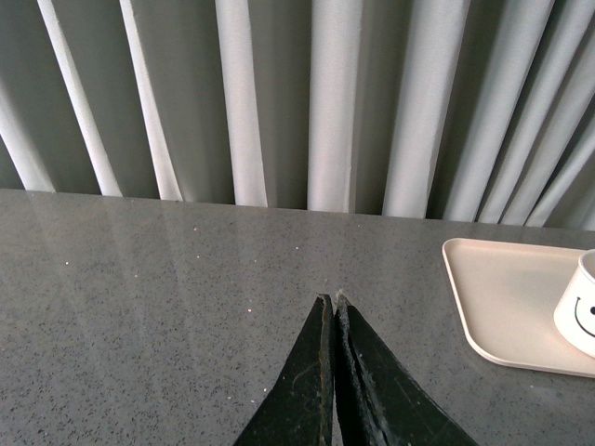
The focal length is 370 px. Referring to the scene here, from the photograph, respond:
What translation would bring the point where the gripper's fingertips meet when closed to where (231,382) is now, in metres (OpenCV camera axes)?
(-0.070, 0.124, 0.249)

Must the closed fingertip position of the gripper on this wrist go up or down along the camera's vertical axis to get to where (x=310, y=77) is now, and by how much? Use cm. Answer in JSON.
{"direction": "up", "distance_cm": 23.8}

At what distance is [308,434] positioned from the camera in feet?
0.19

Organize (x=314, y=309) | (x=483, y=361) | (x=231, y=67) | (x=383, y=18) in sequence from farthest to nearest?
(x=231, y=67)
(x=383, y=18)
(x=483, y=361)
(x=314, y=309)

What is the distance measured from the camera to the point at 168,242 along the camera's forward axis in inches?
21.70

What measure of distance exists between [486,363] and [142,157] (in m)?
0.61

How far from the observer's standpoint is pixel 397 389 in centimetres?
6.6

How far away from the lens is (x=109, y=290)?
1.514 ft

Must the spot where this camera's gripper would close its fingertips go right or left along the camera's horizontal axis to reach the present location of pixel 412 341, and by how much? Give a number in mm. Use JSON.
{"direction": "right", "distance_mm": 115}

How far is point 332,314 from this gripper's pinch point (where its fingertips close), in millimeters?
12

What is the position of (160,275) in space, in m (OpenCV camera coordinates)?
(-0.179, 0.061, 0.487)

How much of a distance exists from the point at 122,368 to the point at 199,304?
0.11 m

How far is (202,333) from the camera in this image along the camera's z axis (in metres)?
0.40

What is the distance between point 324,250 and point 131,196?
38.8 centimetres

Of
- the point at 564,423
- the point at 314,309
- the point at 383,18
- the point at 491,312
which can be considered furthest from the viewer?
the point at 383,18

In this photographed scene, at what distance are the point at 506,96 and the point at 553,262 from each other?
24.1 centimetres

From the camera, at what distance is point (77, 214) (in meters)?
0.62

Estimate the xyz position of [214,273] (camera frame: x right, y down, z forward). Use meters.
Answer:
(-0.109, 0.059, 0.492)

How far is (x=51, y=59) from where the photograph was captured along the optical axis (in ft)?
1.94

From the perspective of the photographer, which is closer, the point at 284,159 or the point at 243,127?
the point at 243,127

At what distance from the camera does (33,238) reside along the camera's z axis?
1.845 feet

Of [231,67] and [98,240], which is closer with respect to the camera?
[231,67]

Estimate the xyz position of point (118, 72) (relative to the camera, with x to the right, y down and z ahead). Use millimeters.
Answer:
(-278, -245, 574)

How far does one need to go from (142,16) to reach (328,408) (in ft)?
1.81

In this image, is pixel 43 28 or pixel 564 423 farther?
pixel 43 28

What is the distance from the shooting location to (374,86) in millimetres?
534
